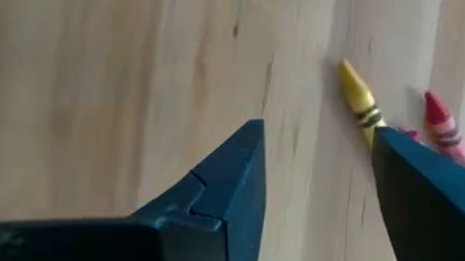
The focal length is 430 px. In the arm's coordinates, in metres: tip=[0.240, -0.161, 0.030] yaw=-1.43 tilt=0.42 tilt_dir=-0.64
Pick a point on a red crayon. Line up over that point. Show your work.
Red crayon: at (447, 138)
Spot straight below the gripper: (285, 114)
Offset right in the image ≈ 0.065 m
Offset up in the image ≈ -0.012 m
Image right, in the arm's axes = (cos(yaw), sin(yaw)) = (cos(-1.43), sin(-1.43)) = (0.140, -0.990)
Image up, in the arm's axes = (-sin(yaw), cos(yaw)) = (0.990, 0.140)
Move = offset right * image right + offset up * image up = 0.065 * (0.140, -0.990) + (-0.012) * (0.990, 0.140) = (-0.003, -0.066) m
Target = tip + move = (0.240, -0.161) + (-0.003, -0.066) = (0.237, -0.227) m
Length of the move = sqrt((-0.003)^2 + (-0.066)^2) = 0.066 m
Lined up before the move (within 0.02 m)? 0.066 >= 0.02, so no
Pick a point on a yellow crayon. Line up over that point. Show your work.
Yellow crayon: at (356, 92)
Spot straight below the gripper: (285, 114)
Offset right in the image ≈ 0.025 m
Offset up in the image ≈ 0.008 m
Image right, in the arm's axes = (cos(yaw), sin(yaw)) = (cos(-1.43), sin(-1.43)) = (0.140, -0.990)
Image up, in the arm's axes = (-sin(yaw), cos(yaw)) = (0.990, 0.140)
Move = offset right * image right + offset up * image up = 0.025 * (0.140, -0.990) + 0.008 * (0.990, 0.140) = (0.011, -0.024) m
Target = tip + move = (0.240, -0.161) + (0.011, -0.024) = (0.251, -0.185) m
Length of the move = sqrt(0.011^2 + (-0.024)^2) = 0.026 m
Lined up before the move (within 0.02 m)? 0.026 >= 0.02, so no
